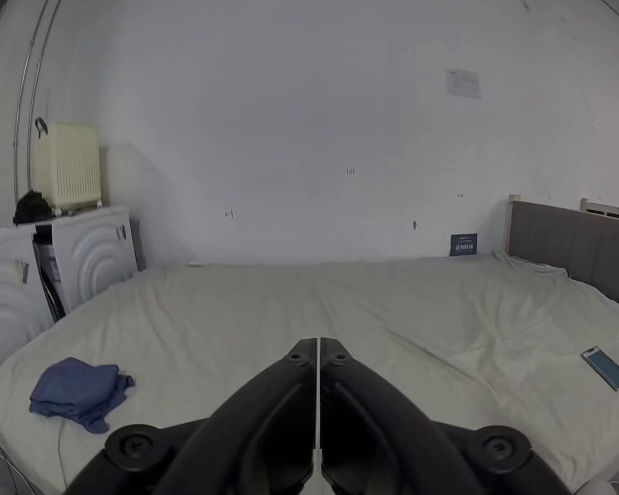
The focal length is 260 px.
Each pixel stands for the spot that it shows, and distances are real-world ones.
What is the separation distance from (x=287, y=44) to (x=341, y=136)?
23.55 inches

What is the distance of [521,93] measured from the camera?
1029 mm

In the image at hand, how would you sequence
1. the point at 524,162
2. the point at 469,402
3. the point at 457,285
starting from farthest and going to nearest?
the point at 524,162, the point at 457,285, the point at 469,402

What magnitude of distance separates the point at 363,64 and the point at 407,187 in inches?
27.22

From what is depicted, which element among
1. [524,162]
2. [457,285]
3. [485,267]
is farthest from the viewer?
[524,162]

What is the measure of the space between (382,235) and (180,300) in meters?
0.99

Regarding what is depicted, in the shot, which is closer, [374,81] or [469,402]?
[469,402]

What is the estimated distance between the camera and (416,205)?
1.26m

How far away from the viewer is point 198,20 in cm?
104.5

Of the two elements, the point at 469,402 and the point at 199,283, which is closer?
the point at 469,402

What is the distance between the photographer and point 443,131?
1151mm

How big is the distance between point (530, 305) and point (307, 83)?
1.37 meters

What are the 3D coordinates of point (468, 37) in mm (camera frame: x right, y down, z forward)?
(934, -1209, 975)

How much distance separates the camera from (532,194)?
46.58 inches

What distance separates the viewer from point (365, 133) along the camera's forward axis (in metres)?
1.19

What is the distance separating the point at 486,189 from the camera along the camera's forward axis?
1.21 m

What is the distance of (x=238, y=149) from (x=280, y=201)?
0.35m

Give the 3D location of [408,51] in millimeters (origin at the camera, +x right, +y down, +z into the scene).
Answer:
(530, -1036, 1048)

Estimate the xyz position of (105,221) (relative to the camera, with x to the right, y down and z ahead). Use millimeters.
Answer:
(-1028, -107, 1040)

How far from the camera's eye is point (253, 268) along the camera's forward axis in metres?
1.23

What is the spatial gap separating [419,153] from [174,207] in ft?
4.52

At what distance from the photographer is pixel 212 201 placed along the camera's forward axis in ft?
4.34

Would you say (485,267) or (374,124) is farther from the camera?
(374,124)
